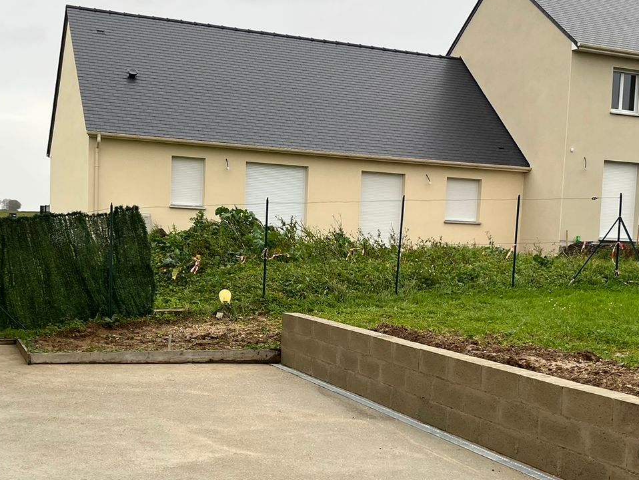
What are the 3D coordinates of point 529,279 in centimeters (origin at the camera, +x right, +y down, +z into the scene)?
(344, 65, 1500)

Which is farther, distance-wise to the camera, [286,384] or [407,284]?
[407,284]

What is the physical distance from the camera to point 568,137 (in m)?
23.4

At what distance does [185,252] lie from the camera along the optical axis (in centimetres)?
1843

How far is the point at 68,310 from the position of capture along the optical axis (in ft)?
45.0

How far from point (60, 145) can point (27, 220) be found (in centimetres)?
1290

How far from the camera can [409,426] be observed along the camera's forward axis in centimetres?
758

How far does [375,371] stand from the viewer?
8.61 meters

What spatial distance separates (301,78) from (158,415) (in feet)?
60.2

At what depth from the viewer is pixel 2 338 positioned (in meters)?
12.9

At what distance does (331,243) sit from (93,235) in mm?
5877

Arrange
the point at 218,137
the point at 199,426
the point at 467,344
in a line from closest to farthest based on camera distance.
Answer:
the point at 199,426 < the point at 467,344 < the point at 218,137

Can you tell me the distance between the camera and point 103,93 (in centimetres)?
2203

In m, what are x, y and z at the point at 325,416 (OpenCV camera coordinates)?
(0.05, 1.52, 7.91)

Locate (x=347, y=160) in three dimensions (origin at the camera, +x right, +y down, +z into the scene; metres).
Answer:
(0.72, -1.95, 23.19)

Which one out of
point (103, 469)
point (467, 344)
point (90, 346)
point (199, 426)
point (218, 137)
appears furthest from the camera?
point (218, 137)

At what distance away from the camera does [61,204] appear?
25.8 meters

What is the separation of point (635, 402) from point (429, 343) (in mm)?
3964

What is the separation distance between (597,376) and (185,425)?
3283 mm

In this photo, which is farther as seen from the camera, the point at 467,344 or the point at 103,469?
the point at 467,344

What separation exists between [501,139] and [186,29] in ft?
29.3

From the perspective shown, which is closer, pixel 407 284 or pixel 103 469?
pixel 103 469

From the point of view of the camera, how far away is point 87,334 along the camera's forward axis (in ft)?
42.3
